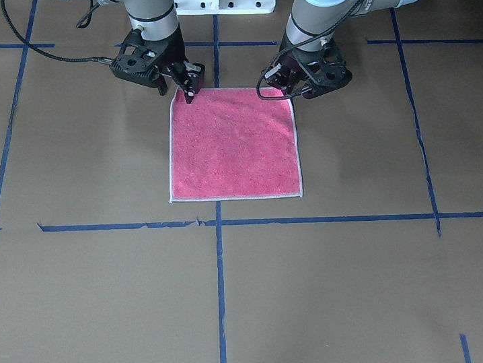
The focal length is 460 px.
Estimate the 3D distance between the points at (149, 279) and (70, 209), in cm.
19.3
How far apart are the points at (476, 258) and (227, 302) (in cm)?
44.7
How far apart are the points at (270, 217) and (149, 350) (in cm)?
30.2
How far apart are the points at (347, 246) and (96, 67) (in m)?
0.616
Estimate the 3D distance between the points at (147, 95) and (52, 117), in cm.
18.8
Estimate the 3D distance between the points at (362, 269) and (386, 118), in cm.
31.4
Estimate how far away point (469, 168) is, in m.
0.898
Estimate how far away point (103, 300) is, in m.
0.775
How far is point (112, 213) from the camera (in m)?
0.832
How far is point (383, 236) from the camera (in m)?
0.839
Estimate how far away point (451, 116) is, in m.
0.954
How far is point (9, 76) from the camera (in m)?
0.938
